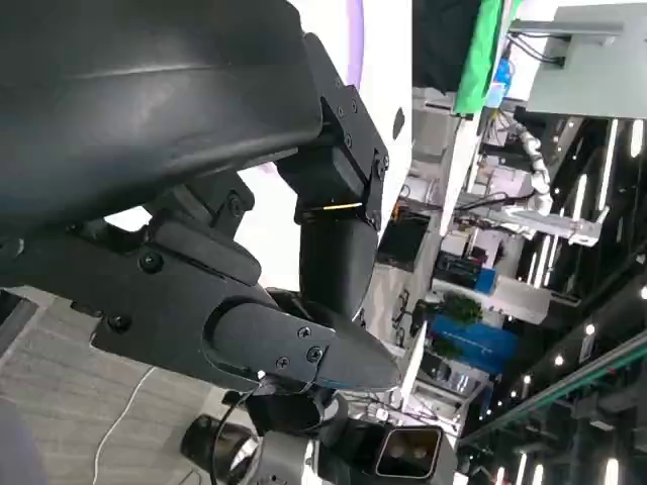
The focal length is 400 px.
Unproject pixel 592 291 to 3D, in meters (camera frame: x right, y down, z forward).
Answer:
(2.825, 0.512, 4.220)

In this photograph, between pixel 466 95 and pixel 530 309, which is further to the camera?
pixel 530 309

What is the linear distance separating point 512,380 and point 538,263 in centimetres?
147.5

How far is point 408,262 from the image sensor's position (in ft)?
9.546

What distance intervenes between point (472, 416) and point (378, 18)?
5322mm

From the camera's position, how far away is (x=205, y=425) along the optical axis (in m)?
1.713

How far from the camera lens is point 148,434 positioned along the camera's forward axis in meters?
1.462

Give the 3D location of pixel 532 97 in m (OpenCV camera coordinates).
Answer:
(0.684, -0.495, 1.327)

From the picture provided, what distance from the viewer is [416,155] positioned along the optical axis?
4.676 feet

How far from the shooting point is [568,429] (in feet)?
13.536

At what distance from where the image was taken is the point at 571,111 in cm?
125.7

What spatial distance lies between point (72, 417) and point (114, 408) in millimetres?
154

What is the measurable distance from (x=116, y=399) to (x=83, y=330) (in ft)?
1.061

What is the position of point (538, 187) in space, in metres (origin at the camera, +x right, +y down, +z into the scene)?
(1.199, -0.325, 2.267)

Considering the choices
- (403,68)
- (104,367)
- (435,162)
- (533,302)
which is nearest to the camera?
(403,68)

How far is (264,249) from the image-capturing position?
37.2 centimetres

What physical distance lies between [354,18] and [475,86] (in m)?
0.696

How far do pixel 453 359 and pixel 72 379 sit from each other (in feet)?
15.464

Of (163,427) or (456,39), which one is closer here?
(456,39)

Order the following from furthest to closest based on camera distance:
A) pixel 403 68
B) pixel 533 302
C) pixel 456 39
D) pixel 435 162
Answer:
pixel 533 302
pixel 435 162
pixel 456 39
pixel 403 68

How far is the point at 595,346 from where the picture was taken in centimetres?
396.2

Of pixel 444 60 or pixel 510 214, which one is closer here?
pixel 444 60

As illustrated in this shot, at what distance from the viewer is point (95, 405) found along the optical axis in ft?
3.942
